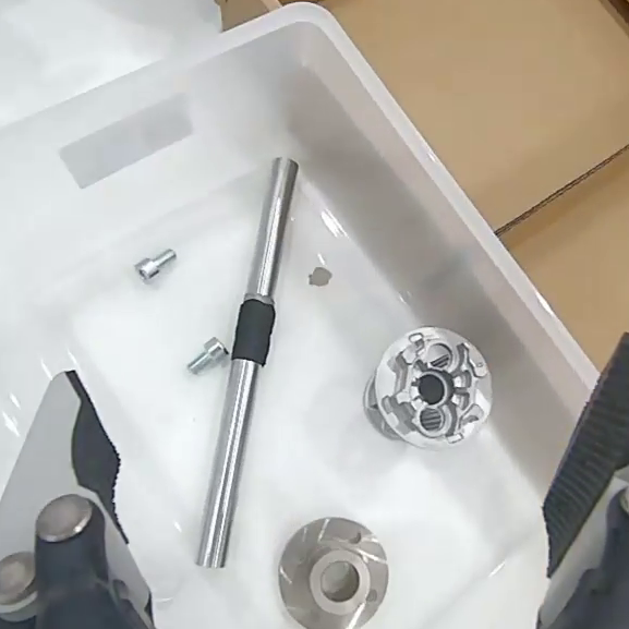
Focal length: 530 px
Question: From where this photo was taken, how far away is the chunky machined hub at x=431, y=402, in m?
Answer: about 0.250 m

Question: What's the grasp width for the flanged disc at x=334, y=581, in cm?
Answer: about 5.5 cm

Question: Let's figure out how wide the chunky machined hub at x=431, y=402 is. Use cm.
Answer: about 5.8 cm

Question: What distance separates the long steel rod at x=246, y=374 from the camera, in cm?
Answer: about 27.1 cm

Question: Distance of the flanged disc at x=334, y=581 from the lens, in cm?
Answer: about 26.0 cm

